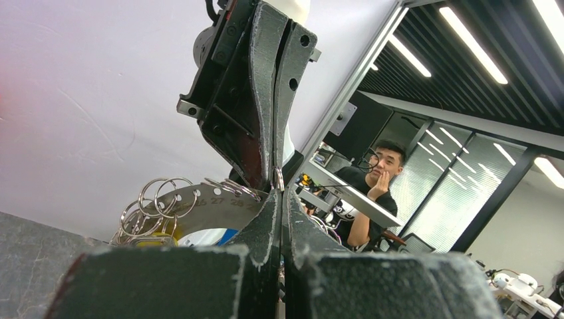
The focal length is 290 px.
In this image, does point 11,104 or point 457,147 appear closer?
point 11,104

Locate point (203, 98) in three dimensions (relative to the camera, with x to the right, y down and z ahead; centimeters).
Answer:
(-6.3, -4.7, 21.7)

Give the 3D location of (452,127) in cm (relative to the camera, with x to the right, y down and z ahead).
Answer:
(259.2, -51.5, 445.9)

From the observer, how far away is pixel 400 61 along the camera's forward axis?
3.669 meters

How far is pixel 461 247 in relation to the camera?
12.477ft

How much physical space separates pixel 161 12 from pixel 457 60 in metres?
3.197

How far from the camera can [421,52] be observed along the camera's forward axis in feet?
10.516

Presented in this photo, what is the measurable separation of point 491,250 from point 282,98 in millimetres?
4497

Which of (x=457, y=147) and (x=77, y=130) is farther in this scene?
(x=457, y=147)

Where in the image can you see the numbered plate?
(197, 210)

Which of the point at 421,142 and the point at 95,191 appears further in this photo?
the point at 421,142

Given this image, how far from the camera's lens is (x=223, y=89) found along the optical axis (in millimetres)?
203

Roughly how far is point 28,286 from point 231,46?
0.586 m

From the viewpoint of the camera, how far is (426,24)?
2.700 meters

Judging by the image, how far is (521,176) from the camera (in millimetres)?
3688

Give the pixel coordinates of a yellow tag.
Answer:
(148,241)

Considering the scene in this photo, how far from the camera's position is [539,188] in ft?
11.723

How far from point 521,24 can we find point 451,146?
2503 mm

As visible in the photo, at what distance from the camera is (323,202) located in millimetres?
985
